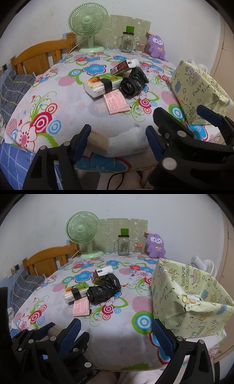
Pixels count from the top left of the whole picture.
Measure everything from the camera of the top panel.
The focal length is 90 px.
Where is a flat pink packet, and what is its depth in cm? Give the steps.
Location: (116, 103)
Edges: (106, 106), (125, 98)
Size in pixels = √((125 − 106)² + (106 − 98)²) = 21 px
Physical size ≈ 3.9 cm
Distance = focal length × physical size ÷ size in pixels = 90 × 3.9 ÷ 21 = 16.7 cm
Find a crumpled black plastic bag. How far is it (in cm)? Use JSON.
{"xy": [134, 84], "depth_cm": 17.1}
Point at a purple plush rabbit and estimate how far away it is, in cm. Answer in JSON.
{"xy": [156, 46], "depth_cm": 49.6}
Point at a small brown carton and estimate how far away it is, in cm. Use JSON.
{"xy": [121, 68], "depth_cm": 21.5}
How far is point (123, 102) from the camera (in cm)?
16.6
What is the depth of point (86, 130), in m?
0.097
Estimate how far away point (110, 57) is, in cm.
39.6
